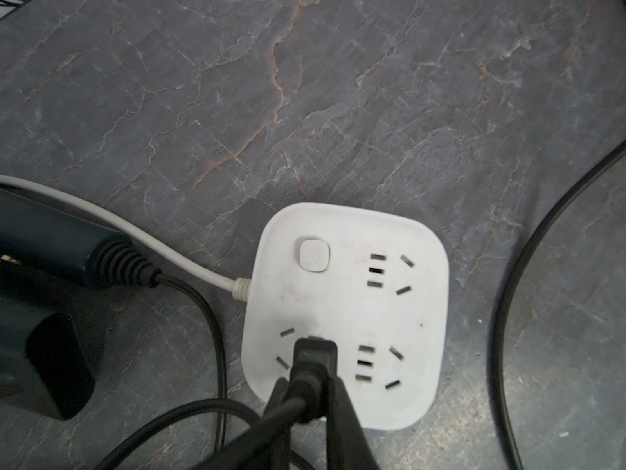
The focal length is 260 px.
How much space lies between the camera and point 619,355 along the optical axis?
15.2cm

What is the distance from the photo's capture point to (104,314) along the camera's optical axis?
161mm

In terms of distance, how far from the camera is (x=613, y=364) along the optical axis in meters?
0.151

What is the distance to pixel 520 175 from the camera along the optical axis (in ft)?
0.538

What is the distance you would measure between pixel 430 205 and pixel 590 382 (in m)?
0.129

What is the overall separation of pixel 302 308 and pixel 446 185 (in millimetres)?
114

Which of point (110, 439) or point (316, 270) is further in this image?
point (110, 439)

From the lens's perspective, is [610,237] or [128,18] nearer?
[610,237]

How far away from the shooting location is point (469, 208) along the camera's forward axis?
0.163 metres

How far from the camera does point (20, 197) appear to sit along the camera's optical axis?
0.146m

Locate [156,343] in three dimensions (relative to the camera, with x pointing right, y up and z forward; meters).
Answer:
(-0.096, -0.062, 0.159)

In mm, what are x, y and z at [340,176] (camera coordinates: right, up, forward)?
(17, 34, 167)

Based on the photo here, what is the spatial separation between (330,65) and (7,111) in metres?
0.221

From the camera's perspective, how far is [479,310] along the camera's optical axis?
15.6 cm

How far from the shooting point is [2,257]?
0.460ft

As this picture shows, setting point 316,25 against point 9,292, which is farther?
point 316,25

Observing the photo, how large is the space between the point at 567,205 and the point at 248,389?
20.7cm

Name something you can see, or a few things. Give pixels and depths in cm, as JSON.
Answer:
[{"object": "black plug", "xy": [313, 356], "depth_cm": 9.9}, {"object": "white power strip", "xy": [343, 284], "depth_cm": 13.0}]
